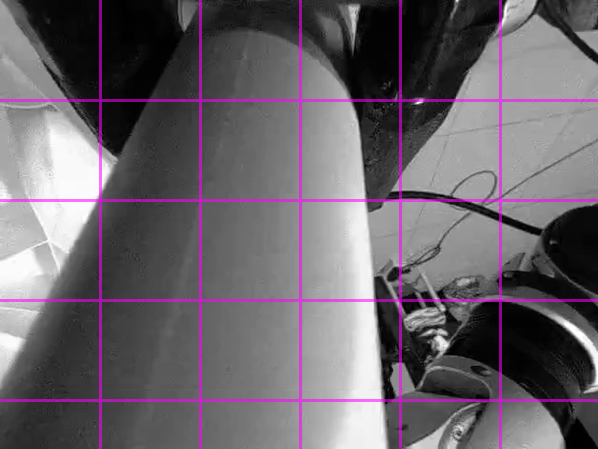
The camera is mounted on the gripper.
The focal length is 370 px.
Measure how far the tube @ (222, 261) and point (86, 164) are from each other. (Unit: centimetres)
28.5 cm
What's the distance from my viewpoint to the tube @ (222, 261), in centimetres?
4.4 cm
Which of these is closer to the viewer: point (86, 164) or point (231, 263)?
point (231, 263)
